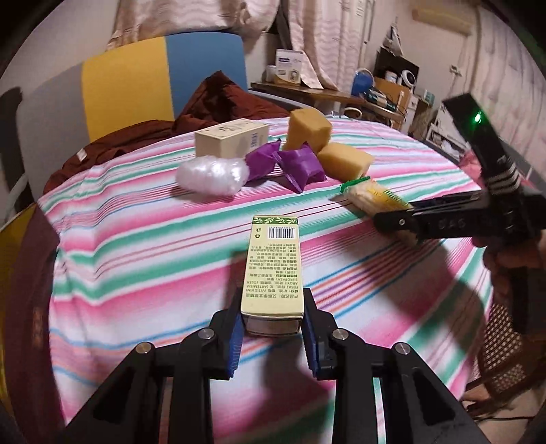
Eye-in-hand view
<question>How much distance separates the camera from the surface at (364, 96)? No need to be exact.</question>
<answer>approx. 136 cm</answer>
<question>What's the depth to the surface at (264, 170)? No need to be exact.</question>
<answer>approx. 22 cm</answer>
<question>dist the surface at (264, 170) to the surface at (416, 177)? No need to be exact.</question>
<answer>approx. 29 cm</answer>
